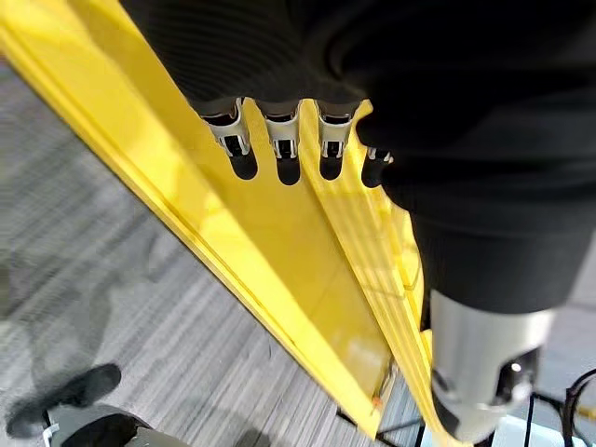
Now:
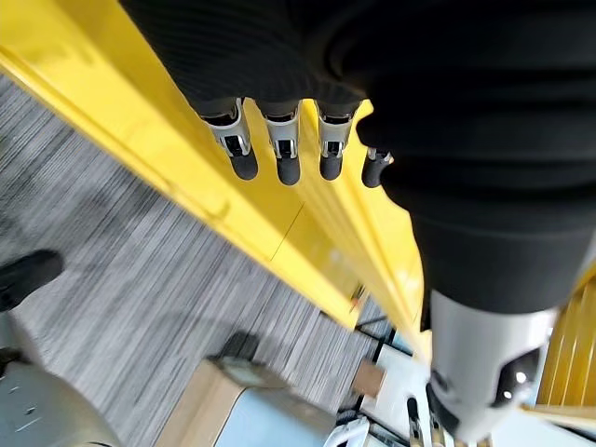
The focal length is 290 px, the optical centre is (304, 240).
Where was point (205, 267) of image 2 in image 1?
[229, 350]
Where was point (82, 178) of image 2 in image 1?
[145, 256]
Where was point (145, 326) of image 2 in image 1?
[164, 411]
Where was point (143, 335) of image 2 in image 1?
[160, 423]
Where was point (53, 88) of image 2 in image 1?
[154, 185]
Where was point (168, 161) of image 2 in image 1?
[225, 244]
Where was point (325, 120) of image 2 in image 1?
on the gripper
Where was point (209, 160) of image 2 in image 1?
[256, 245]
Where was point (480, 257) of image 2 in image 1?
on the gripper
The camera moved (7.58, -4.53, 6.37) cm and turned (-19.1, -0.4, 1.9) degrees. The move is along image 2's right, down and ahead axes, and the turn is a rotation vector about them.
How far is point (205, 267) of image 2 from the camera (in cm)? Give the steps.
Same point in image 1: (229, 350)
Lens distortion: small
With the camera's turn undone = (229, 350) rotated by (19.1, 0.4, -1.9) degrees = (238, 251)
Parallax in x = 238 − 205 = 33 px
Pixels from centre = 238 − 304 = -66 px
Depth = (focal length × move right − pixels from centre × move ahead) ÷ parallax = (290 × 7.58 − (-66) × 6.37) ÷ 33 = (2198.2 − (-420.42)) ÷ 33 = 2618.62 ÷ 33 = 79.4 cm
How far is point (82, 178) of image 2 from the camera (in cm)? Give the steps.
Same point in image 1: (145, 256)
Lens distortion: small
With the camera's turn undone = (145, 256) rotated by (19.1, 0.4, -1.9) degrees = (141, 163)
Parallax in x = 141 − 82 = 59 px
Pixels from centre = 141 − 304 = -163 px
Depth = (focal length × move right − pixels from centre × move ahead) ÷ parallax = (290 × 7.58 − (-163) × 6.37) ÷ 59 = (2198.2 − (-1038.31)) ÷ 59 = 3236.51 ÷ 59 = 54.9 cm
